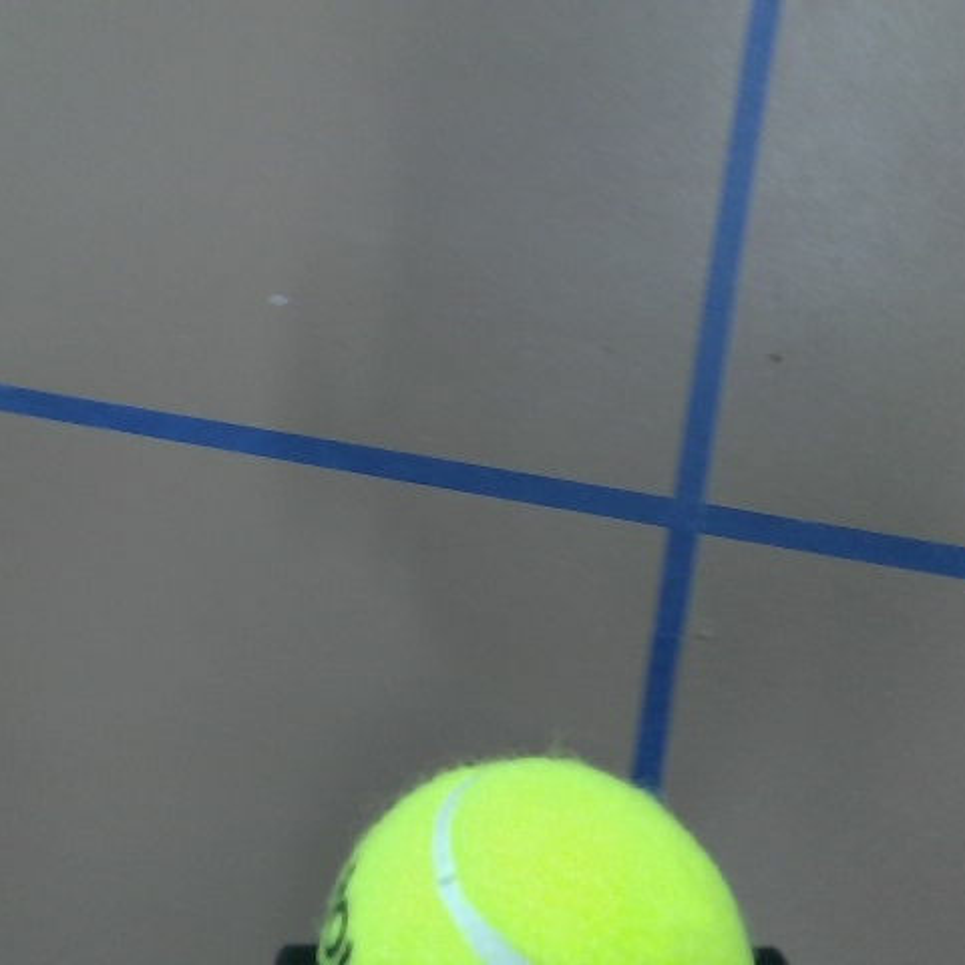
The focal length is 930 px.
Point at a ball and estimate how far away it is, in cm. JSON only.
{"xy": [531, 859], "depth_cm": 13.1}
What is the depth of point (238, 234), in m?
0.344
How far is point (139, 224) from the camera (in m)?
0.351
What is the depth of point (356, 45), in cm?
34.5
